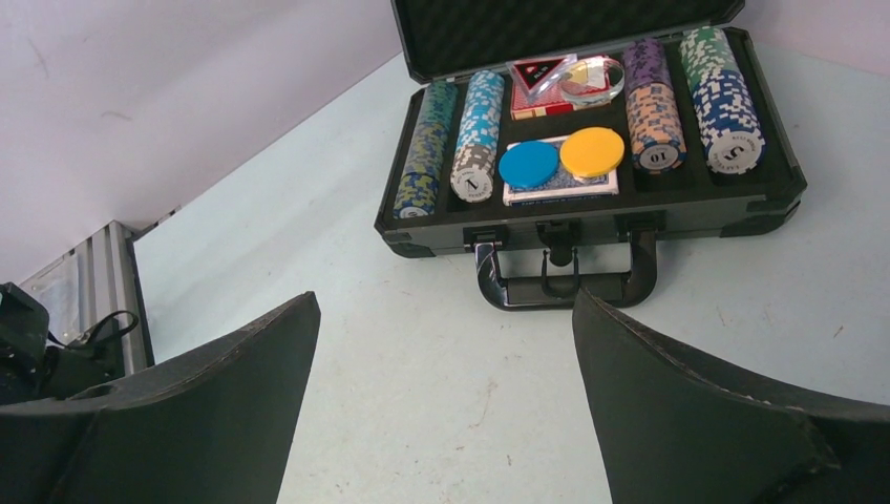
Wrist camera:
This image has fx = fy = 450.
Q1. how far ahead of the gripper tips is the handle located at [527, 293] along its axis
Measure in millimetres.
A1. Approximately 121 millimetres.

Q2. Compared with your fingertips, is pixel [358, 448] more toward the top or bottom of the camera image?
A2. Pixel [358, 448] is closer to the bottom edge than the fingertips.

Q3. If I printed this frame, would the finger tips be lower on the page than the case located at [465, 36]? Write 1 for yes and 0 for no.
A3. 1.

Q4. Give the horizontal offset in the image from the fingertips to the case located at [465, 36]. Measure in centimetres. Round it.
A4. My estimate is 2 centimetres right.

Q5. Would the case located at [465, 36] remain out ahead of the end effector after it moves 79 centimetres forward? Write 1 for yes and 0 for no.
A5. 0

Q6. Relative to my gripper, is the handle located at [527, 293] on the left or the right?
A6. Pretty sure it's right.

